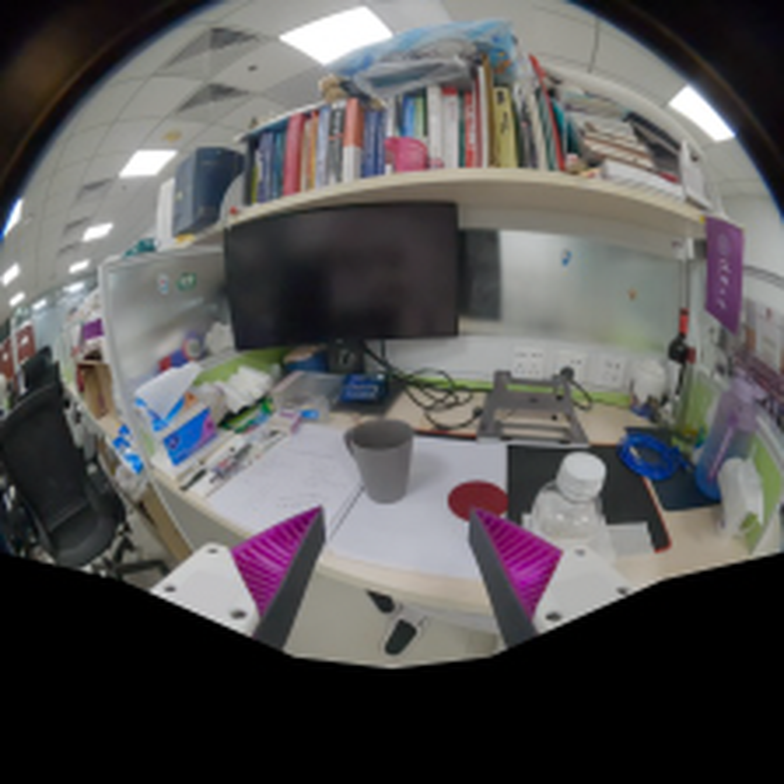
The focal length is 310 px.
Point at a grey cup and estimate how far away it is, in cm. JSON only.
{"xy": [379, 460], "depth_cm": 36.8}
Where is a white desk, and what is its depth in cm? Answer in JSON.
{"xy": [404, 526], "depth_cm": 37.3}
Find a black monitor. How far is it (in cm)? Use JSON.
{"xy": [344, 271], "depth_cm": 63.7}
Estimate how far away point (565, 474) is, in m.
0.20
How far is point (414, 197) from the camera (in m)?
0.54
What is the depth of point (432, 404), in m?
0.70
